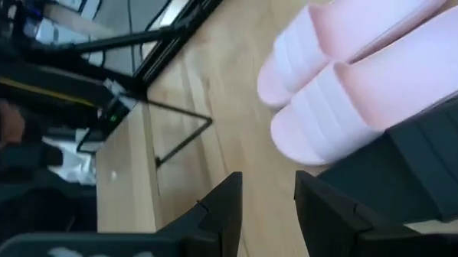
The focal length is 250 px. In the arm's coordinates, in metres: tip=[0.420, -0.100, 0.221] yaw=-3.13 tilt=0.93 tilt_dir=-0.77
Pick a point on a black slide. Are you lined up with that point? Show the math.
Black slide: at (426, 168)
Where the gripper would land if it went straight down: (388, 193)
Error right in the picture ≈ 0.037 m
Error up in the picture ≈ 0.019 m
Picture right, in the arm's axes = (cos(yaw), sin(yaw)) = (cos(-3.13), sin(-3.13)) = (-1.000, -0.012)
Picture up, in the arm's axes = (-sin(yaw), cos(yaw)) = (0.012, -1.000)
Move = error right × picture right + error up × picture up = 0.037 × (-1.000, -0.012) + 0.019 × (0.012, -1.000) = (-0.037, -0.019) m
Target = tip + move = (0.420, -0.100) + (-0.037, -0.019) = (0.383, -0.119) m
Distance to move = √((-0.037)² + (-0.019)²) = 0.042 m
Lined up (within 0.02 m)? 0.042 ≥ 0.02, so no
